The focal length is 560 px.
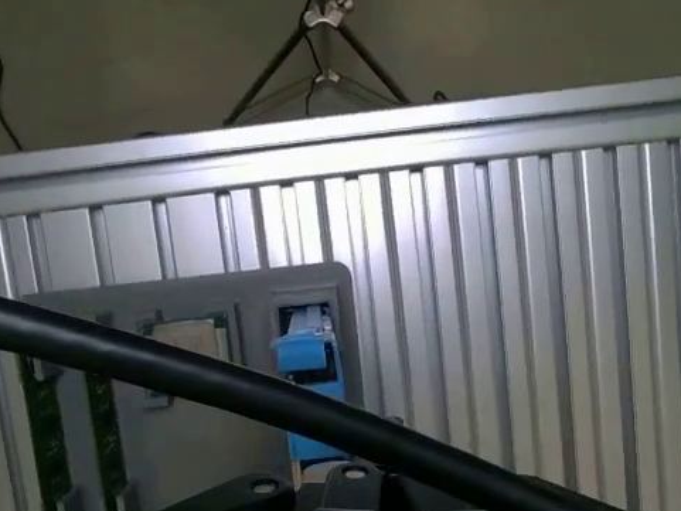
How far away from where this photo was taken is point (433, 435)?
35.0 centimetres

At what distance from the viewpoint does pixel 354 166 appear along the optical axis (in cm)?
34.7

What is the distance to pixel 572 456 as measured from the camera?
0.354m

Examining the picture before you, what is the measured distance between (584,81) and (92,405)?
1216 millimetres

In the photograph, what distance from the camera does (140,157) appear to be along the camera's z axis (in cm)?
34.1

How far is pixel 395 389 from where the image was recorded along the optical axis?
0.349 m

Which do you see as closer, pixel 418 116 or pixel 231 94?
pixel 418 116

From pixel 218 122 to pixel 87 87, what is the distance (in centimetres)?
28.5

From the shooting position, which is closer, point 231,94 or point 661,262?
point 661,262

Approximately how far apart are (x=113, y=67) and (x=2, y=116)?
257mm

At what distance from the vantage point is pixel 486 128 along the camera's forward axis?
35.0cm

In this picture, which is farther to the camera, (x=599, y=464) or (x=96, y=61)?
(x=96, y=61)

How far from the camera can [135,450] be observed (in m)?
0.337

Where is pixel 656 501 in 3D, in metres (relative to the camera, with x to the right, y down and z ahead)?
(0.207, 0.162, 0.354)

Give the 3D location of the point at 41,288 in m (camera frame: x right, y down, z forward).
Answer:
(-0.187, 0.021, 0.344)

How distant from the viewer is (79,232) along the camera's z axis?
0.342 m

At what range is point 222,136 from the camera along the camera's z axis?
344 millimetres

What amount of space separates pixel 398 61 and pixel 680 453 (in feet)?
3.338

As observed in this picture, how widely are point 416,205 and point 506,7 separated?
3.442 feet

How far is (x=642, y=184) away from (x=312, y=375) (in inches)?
10.72

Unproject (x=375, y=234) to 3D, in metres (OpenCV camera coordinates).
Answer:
(0.022, -0.013, 0.348)
